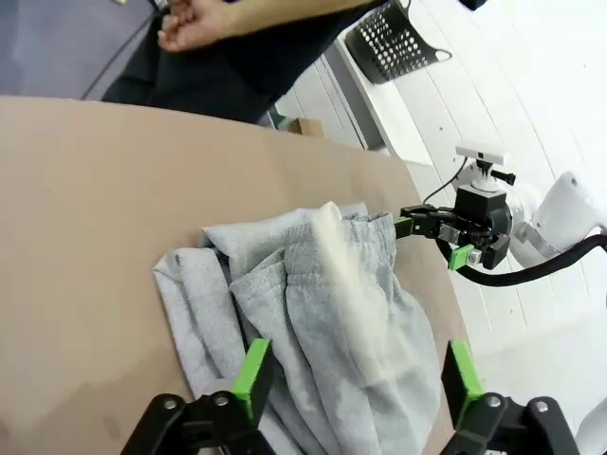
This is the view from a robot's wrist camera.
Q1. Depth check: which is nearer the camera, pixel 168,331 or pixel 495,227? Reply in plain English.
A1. Pixel 168,331 is closest.

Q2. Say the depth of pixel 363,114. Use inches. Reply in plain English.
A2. It's about 34.3 inches away.

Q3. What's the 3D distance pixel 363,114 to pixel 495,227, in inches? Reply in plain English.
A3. 22.6 inches

